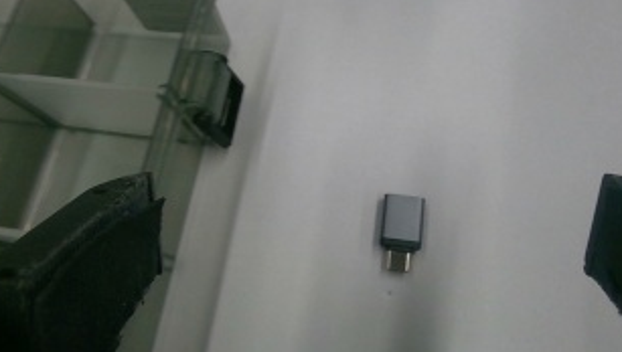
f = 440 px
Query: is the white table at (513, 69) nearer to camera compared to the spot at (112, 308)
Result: Nope.
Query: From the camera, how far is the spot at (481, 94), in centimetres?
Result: About 17.3 centimetres.
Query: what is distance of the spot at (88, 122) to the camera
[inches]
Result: About 6.9 inches.
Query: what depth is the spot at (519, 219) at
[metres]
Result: About 0.158 metres.
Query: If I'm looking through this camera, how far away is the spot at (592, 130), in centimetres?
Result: About 16.5 centimetres.
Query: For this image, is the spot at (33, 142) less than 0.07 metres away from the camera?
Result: Nope.
